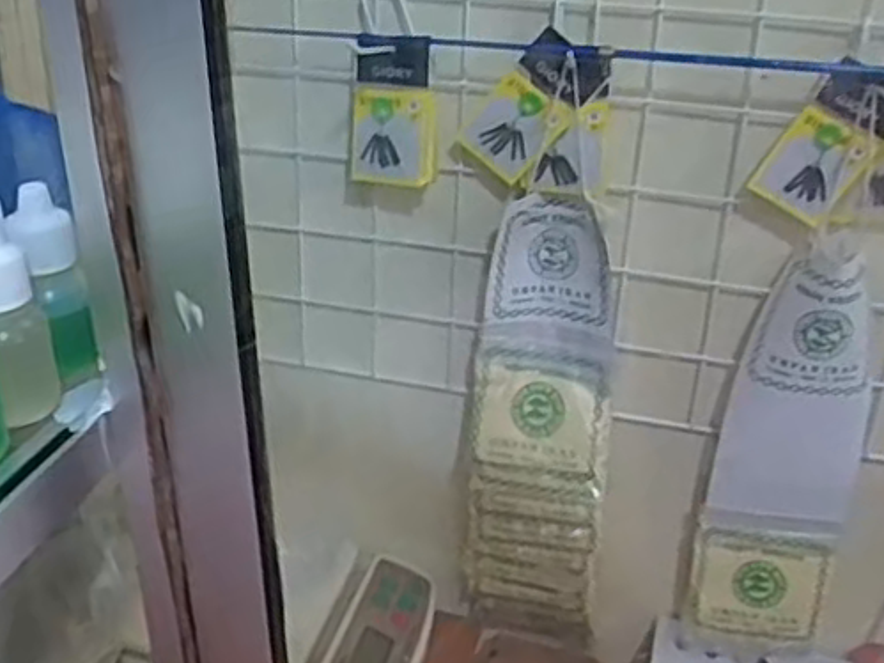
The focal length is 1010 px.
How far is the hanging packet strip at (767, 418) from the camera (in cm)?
69.8
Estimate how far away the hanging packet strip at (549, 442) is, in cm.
73.6
